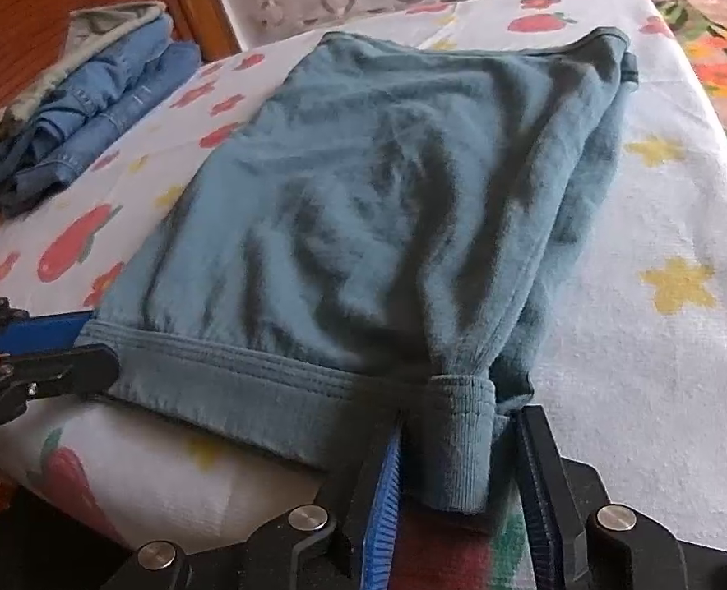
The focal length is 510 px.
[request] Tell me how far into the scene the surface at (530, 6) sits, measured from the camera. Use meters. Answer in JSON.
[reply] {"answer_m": 0.366}
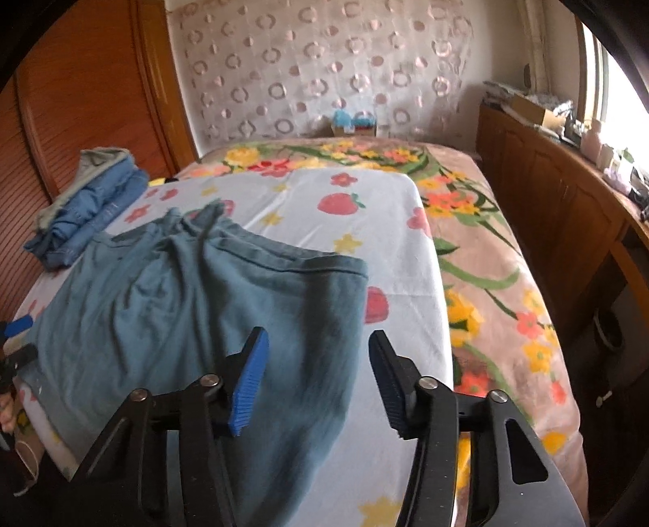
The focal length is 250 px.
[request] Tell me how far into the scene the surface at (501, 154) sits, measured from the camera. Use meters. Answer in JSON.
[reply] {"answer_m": 1.207}
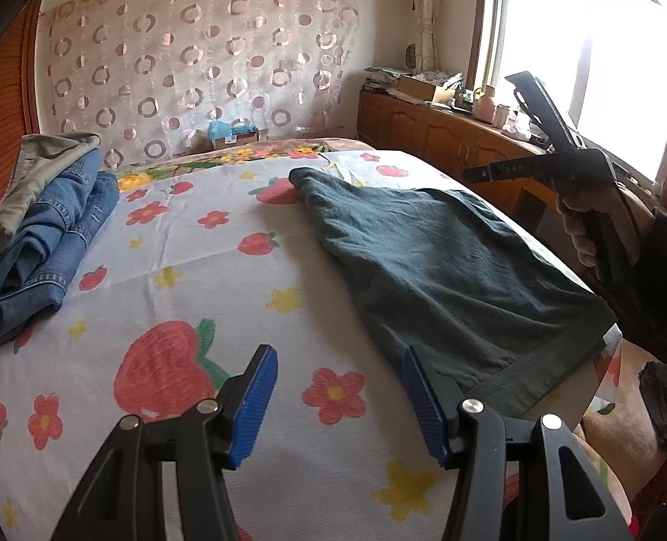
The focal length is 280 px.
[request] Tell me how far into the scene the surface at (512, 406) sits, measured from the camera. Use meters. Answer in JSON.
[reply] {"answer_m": 0.127}
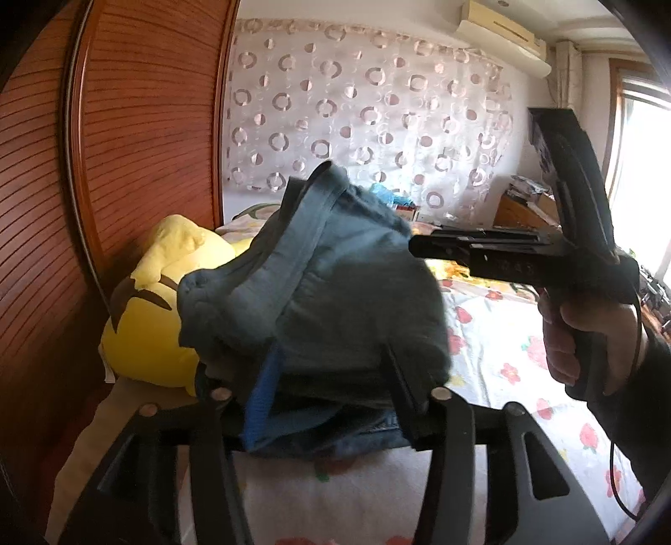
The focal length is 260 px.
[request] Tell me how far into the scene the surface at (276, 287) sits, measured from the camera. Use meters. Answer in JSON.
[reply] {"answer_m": 0.155}
